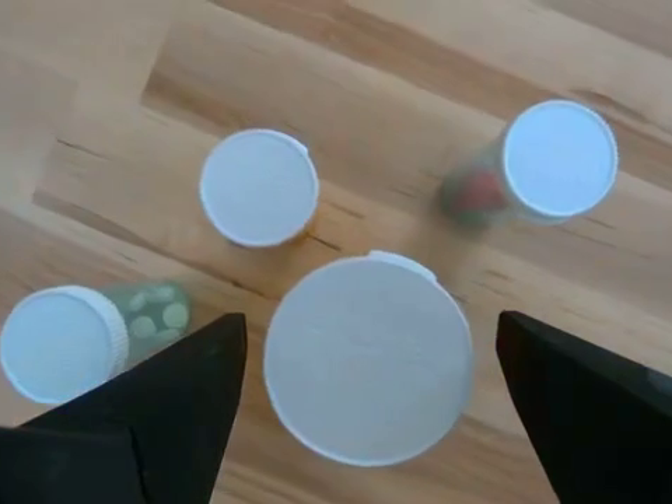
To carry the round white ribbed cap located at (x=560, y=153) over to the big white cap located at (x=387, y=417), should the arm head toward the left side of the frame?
Yes
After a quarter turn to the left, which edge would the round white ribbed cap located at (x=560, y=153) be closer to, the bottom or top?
Top
